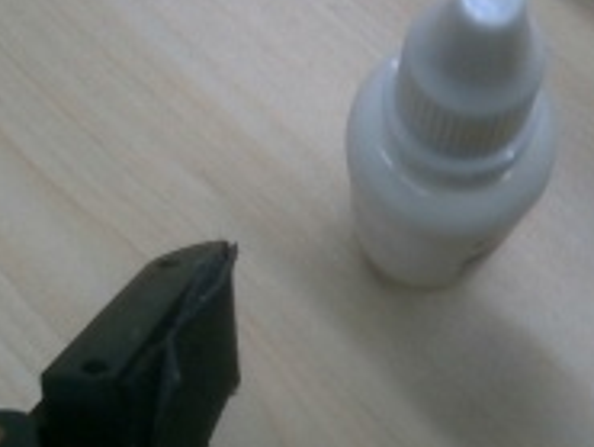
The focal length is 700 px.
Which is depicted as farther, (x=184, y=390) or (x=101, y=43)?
(x=101, y=43)

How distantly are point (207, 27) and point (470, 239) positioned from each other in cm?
9.0

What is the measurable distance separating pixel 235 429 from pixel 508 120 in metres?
0.09

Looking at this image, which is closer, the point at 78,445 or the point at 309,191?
the point at 78,445

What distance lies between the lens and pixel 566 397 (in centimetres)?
13.7

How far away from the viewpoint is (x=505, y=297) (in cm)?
14.2

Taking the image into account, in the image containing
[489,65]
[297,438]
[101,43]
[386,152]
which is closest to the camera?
[489,65]

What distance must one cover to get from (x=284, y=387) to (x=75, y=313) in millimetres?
46

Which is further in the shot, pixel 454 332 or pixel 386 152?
pixel 454 332

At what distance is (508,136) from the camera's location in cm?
8.1

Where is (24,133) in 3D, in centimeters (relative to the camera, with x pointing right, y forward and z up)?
(-5.8, 16.1, 1.9)

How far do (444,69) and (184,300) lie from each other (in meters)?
0.04

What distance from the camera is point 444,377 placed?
14.0 cm

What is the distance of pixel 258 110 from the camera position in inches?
6.16

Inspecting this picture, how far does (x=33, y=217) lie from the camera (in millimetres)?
156

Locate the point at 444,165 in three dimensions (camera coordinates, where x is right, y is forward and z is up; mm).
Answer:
(19, 86, 7)

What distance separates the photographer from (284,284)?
0.15 m

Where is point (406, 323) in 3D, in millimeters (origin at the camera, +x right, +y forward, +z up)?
(23, 143, -21)

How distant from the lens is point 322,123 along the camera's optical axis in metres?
0.15

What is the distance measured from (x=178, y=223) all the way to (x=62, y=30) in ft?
0.17

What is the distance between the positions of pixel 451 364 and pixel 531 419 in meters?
0.02

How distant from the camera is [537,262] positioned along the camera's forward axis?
0.469 feet

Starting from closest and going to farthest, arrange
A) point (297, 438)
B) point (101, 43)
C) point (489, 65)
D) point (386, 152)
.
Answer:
point (489, 65) → point (386, 152) → point (297, 438) → point (101, 43)
